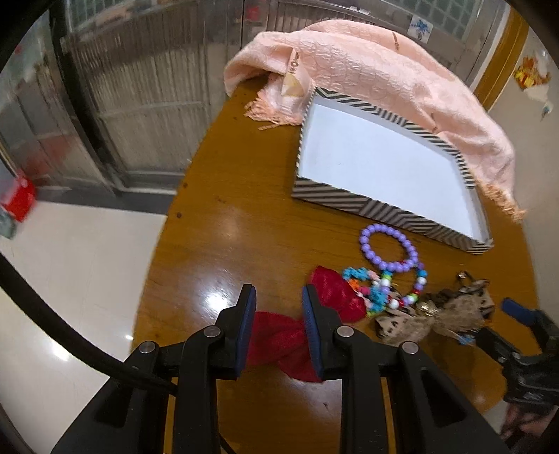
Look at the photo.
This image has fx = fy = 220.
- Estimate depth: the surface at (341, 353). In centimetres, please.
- 6.7 centimetres
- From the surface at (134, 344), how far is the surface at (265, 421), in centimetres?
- 14.0 centimetres
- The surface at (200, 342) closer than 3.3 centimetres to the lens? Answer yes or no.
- no
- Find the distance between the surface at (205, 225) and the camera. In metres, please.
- 0.216 metres
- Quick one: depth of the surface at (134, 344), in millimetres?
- 148 millimetres
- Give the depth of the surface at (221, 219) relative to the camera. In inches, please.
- 8.7 inches
